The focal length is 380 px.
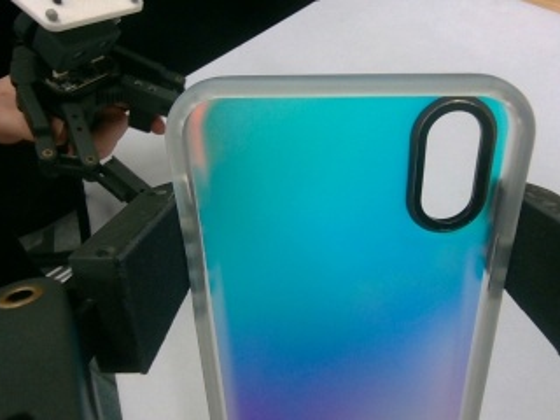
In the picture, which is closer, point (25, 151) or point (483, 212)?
point (483, 212)

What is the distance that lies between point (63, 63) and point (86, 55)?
0.016m

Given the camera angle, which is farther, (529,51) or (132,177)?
(529,51)

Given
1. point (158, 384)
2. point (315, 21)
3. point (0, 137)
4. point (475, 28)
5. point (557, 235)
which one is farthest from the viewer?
point (315, 21)

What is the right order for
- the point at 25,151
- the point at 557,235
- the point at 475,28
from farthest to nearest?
the point at 475,28
the point at 25,151
the point at 557,235

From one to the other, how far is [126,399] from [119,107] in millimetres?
214

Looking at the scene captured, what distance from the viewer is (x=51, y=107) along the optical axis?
10.19 inches

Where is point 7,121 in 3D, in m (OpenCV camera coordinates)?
(-0.189, -0.062, 0.283)

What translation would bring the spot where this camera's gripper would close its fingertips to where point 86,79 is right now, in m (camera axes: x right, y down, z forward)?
(-0.144, -0.091, 0.148)

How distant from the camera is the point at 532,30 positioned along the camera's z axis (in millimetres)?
339

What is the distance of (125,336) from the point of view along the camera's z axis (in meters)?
0.071

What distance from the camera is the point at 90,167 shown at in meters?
0.243

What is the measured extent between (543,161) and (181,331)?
29.5 centimetres

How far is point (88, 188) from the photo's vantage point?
446 millimetres

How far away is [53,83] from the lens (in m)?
0.249

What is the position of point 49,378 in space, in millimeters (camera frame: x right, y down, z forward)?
(-29, 22, 52)

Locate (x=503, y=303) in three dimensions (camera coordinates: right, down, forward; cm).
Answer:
(13.3, 5.6, 21.5)

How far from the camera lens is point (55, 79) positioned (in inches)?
9.86

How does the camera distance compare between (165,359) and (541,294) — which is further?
(165,359)

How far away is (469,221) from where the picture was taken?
0.243ft

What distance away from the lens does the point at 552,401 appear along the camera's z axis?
0.593ft

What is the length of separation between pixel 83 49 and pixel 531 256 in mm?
270

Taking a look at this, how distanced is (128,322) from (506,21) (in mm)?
438

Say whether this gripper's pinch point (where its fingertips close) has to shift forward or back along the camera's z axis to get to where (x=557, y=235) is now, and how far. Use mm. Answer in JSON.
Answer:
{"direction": "back", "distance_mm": 42}

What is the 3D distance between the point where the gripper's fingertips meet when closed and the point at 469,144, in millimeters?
233

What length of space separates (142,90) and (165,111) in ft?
0.070

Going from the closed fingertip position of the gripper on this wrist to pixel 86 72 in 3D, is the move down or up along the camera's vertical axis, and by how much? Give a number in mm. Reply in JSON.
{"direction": "up", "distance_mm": 97}
